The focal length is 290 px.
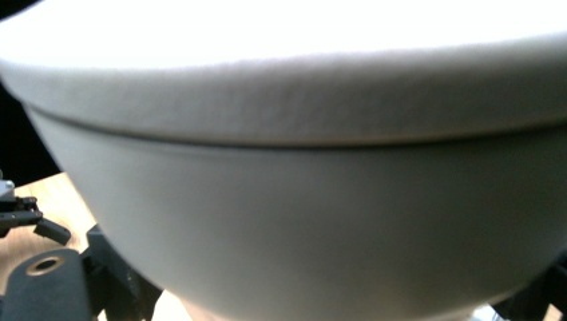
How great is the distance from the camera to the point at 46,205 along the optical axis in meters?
0.447

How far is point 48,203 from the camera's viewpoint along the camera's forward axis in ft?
1.472

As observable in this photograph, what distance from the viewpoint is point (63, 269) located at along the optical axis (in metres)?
0.072
